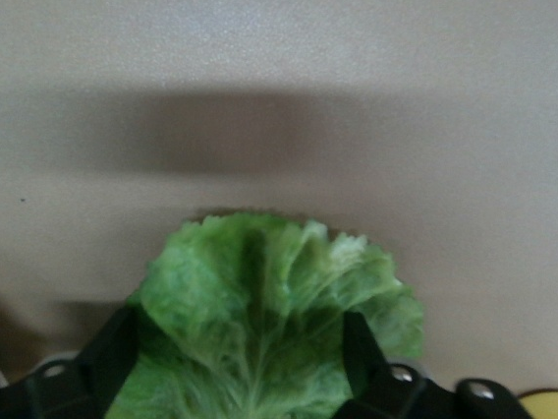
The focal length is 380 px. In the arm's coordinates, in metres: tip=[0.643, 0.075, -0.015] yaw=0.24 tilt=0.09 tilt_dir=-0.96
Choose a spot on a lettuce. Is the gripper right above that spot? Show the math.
Lettuce: pixel (242, 300)
Spot straight below the gripper: (242, 322)
Gap right in the picture ≈ 0.001 m
Gap up in the picture ≈ 0.022 m
Picture right, in the arm's axes = (cos(yaw), sin(yaw)) = (cos(0.24), sin(0.24)) = (0.971, 0.238)
Picture up, in the arm's axes = (-sin(yaw), cos(yaw)) = (-0.238, 0.971)
Move = gap right * picture right + gap up * picture up = 0.001 * (0.971, 0.238) + 0.022 * (-0.238, 0.971) = (-0.004, 0.022) m
Goal = tip + move = (0.643, 0.075) + (-0.004, 0.022) = (0.639, 0.097) m
Distance to move = sqrt((-0.004)^2 + 0.022^2) = 0.022 m
Lined up (within 0.02 m)? 0.022 >= 0.02, so no
